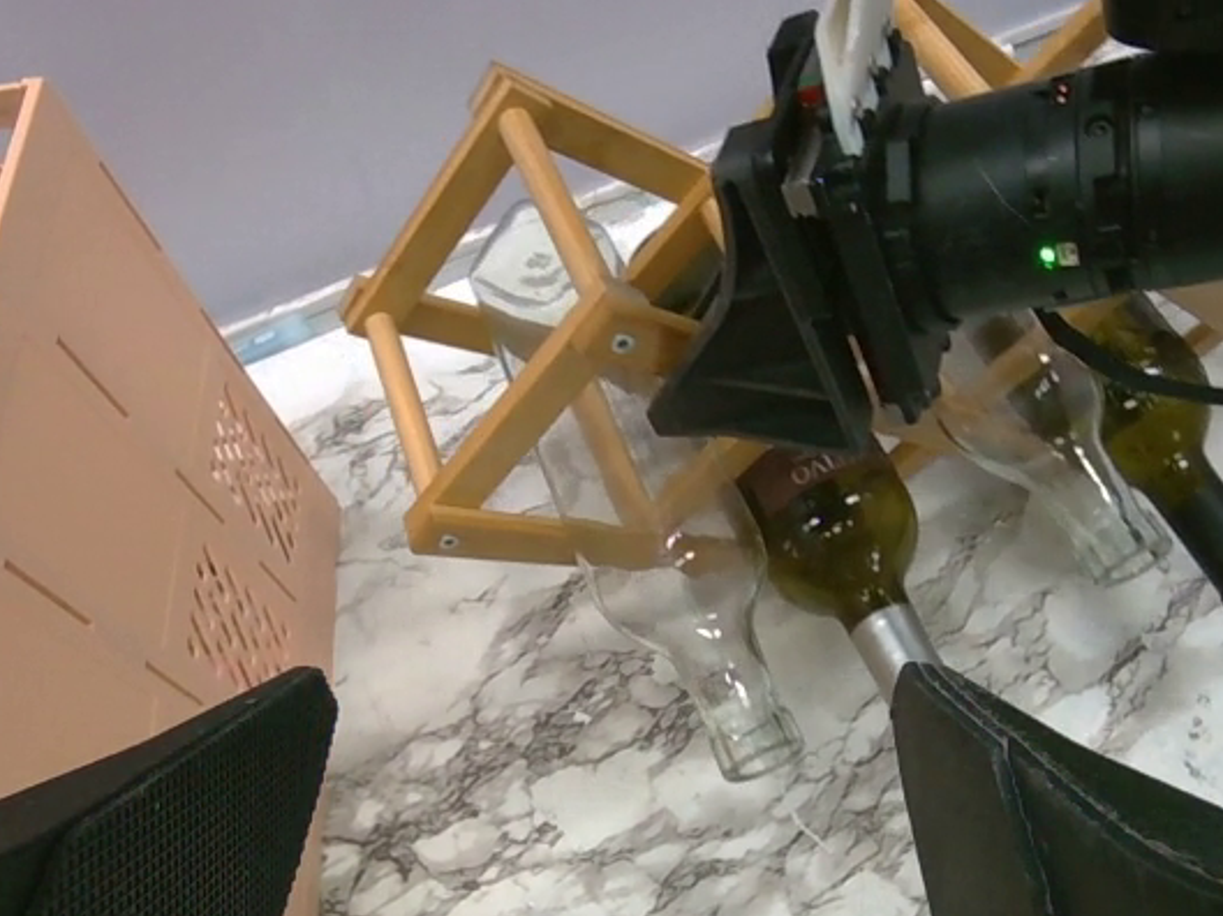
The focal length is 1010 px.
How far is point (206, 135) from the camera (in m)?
0.534
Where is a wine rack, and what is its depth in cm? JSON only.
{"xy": [618, 341], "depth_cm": 31.0}
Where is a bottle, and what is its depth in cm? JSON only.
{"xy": [831, 500], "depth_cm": 40.9}
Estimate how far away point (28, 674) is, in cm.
27.9
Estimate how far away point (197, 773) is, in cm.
10.4
